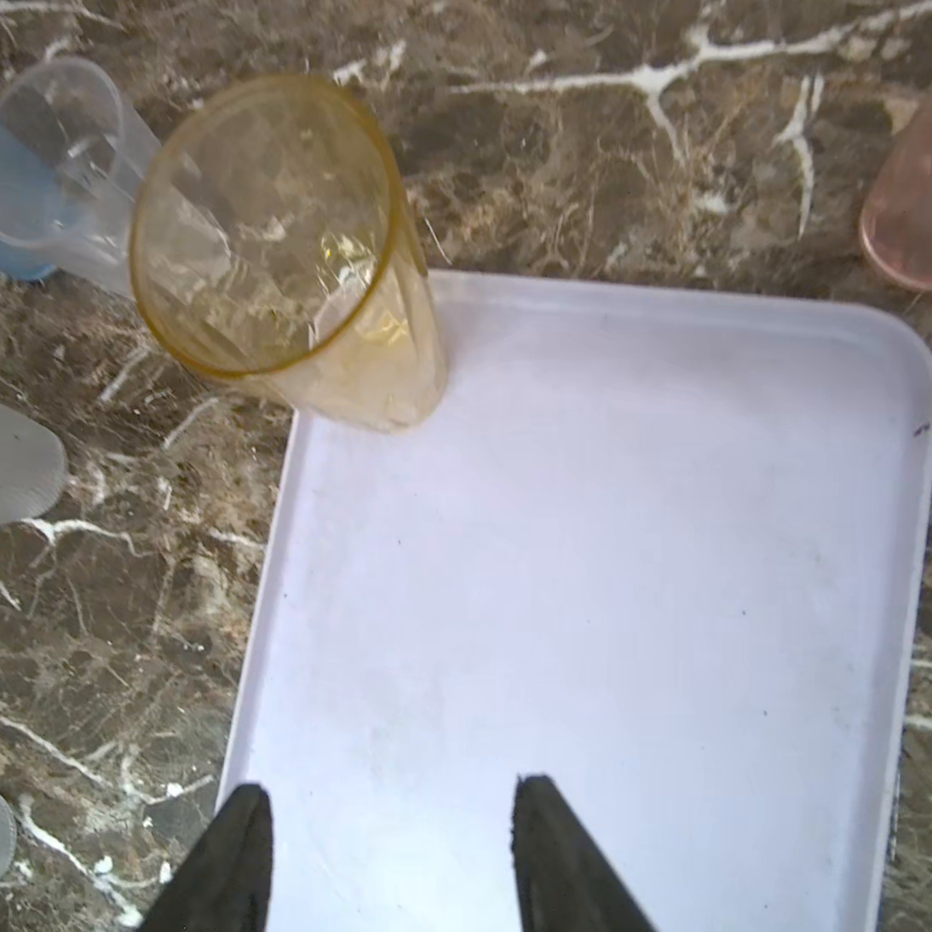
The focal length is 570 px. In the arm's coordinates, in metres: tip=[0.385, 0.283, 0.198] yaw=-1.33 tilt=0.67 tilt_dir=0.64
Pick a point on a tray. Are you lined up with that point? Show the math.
Tray: pixel (595, 583)
Going straight down, the gripper lands at: (500, 659)
Offset right in the picture ~ 0.043 m
Offset up in the picture ~ 0.033 m
Picture right, in the arm's axes = (cos(yaw), sin(yaw)) = (cos(-1.33), sin(-1.33)) = (0.238, -0.971)
Picture up, in the arm's axes = (-sin(yaw), cos(yaw)) = (0.971, 0.238)
Move = offset right * picture right + offset up * picture up = 0.043 * (0.238, -0.971) + 0.033 * (0.971, 0.238) = (0.042, -0.034) m
Goal = tip + move = (0.385, 0.283) + (0.042, -0.034) = (0.427, 0.249) m
Length of the move = sqrt(0.042**2 + (-0.034)**2) = 0.054 m
Lined up (within 0.02 m)? 0.054 >= 0.02, so no
